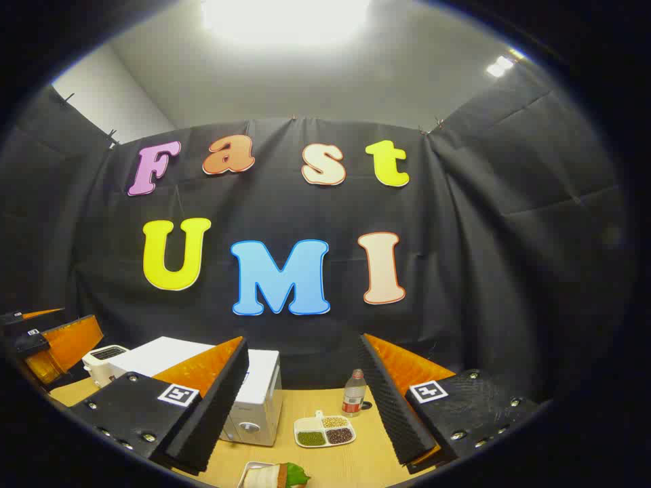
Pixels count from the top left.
1. The surface at (397, 149) is how far from the surface at (357, 198)?
roughly 394 millimetres
2. closer to camera: the surface at (357, 198) or the surface at (327, 84)?
That's the surface at (357, 198).
3. Is it the case that the surface at (397, 149) is closer to the camera than the surface at (472, 166)?
No
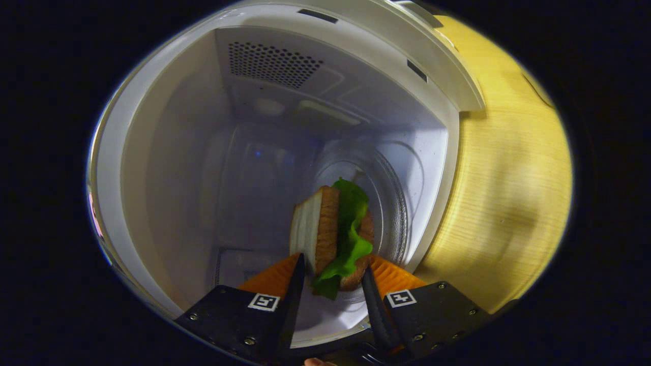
4. The surface at (445, 178) is how far from the surface at (432, 231)?
roughly 55 millimetres
5. closer to camera: the surface at (419, 78) or the surface at (427, 274)?
That's the surface at (419, 78).
6. Is it the case that the surface at (419, 94) is closer to the camera than the surface at (432, 231)?
Yes
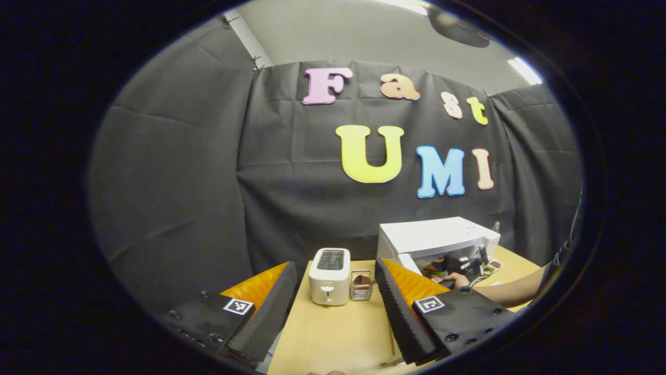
7. The surface at (383, 185) is how far from the surface at (399, 185)?
roughly 89 millimetres
8. closer to camera: the surface at (404, 226) or the surface at (461, 122)?
That's the surface at (404, 226).
9. Is it the case that the surface at (265, 150) is closer to the camera than the surface at (399, 249)?
No
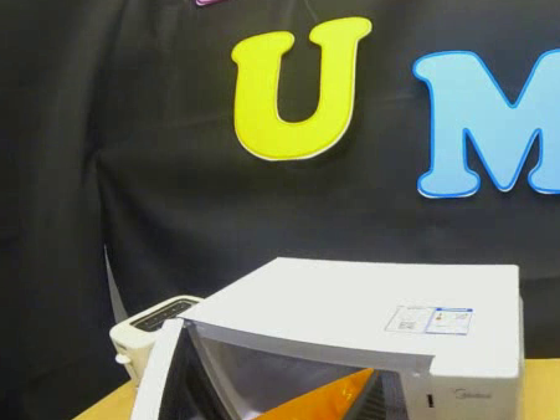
10. The surface at (543, 139) is how far from the surface at (282, 175)?
roughly 507 millimetres
11. closer to camera: the surface at (222, 236) or the surface at (543, 139)?
That's the surface at (543, 139).
12. Is it the case that the surface at (433, 360) is closer to the camera than the surface at (527, 352)?
Yes
